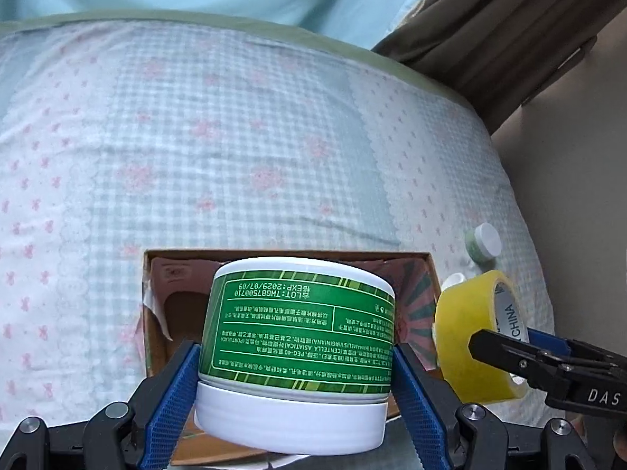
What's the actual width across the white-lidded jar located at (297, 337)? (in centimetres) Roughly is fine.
6 cm
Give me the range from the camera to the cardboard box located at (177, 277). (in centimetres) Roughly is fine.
It's about 29 cm away.
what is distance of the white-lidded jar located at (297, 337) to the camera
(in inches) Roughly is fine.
It's roughly 3 in from the lens.
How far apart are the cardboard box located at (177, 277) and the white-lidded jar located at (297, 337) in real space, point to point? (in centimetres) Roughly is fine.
23 cm or so.
